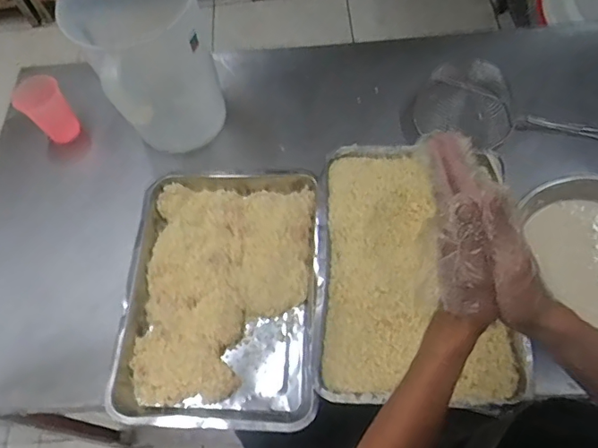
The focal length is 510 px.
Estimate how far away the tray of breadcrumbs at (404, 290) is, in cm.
72.9
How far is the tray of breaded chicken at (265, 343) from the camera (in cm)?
75.6
